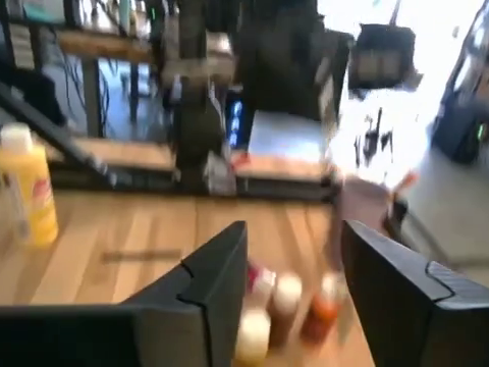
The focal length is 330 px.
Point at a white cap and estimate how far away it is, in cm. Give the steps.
Position in the image: (14, 132)
Opposite edges: (16, 122), (16, 152)
Apparent size = 152 − 122 = 30 px
Physical size ≈ 3.5 cm
Depth = focal length × physical size ÷ apparent size = 330 × 3.5 ÷ 30 = 38.5 cm
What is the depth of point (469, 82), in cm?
347.5
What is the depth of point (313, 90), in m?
0.218
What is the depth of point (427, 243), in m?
2.073
